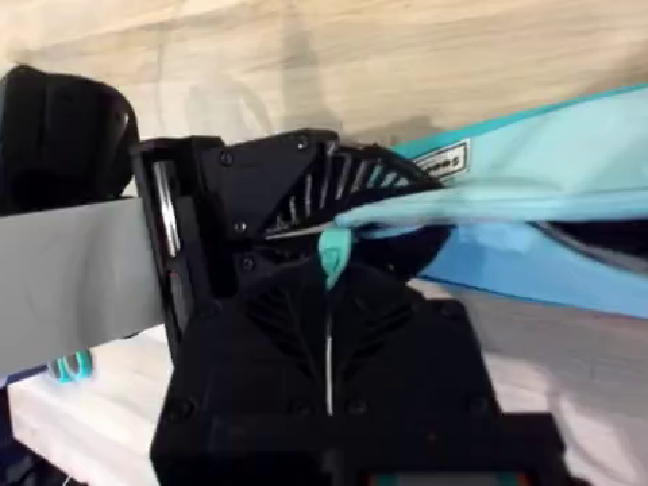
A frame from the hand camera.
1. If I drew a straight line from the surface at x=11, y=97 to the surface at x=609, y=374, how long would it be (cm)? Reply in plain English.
Straight line: 32.5 centimeters.
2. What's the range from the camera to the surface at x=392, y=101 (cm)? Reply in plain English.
About 28.9 centimeters.
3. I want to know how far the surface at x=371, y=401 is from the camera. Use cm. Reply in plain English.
Close to 11.2 centimeters.
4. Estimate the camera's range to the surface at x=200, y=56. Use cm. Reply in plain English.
Close to 37.2 centimeters.
